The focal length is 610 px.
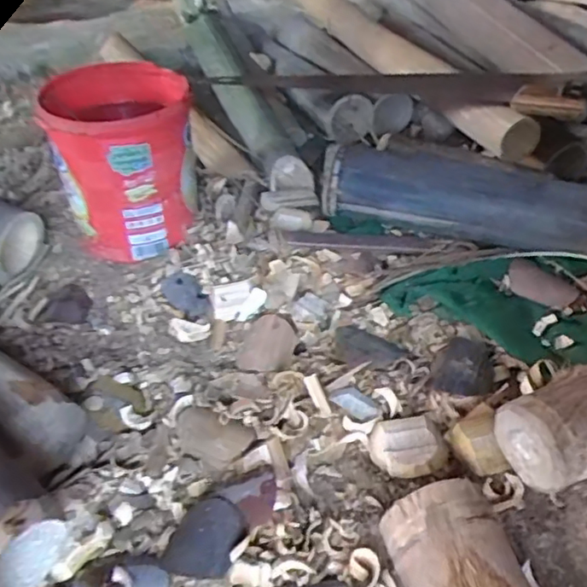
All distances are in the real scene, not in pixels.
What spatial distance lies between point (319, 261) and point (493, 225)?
0.17 meters

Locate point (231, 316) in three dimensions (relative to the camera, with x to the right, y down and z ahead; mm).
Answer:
(-57, 21, 561)

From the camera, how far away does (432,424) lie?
46.8 cm

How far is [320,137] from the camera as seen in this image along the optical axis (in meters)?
0.76

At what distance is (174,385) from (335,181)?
0.25 meters

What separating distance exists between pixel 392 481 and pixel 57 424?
0.24 meters

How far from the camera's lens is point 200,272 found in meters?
0.59

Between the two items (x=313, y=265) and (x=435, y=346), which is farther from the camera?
(x=313, y=265)

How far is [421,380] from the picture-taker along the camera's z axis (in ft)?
1.60

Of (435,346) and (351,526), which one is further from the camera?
(435,346)

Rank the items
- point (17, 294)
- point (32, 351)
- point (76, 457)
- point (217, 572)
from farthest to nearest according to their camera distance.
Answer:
1. point (17, 294)
2. point (32, 351)
3. point (76, 457)
4. point (217, 572)

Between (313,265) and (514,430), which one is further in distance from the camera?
(313,265)

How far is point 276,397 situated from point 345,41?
0.61 meters

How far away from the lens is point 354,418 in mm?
470

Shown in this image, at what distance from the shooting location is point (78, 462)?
1.514 ft

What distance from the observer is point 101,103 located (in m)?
0.62

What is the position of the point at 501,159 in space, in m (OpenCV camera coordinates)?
(0.221, -0.142, 0.648)

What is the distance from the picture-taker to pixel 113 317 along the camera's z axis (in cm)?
57.1

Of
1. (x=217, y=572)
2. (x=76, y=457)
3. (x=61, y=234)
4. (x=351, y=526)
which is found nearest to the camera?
(x=217, y=572)

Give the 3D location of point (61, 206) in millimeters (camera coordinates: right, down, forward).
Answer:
(-255, -96, 672)

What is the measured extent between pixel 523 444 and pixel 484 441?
0.125ft

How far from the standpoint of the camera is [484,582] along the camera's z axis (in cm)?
35.1

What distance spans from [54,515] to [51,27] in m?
0.85
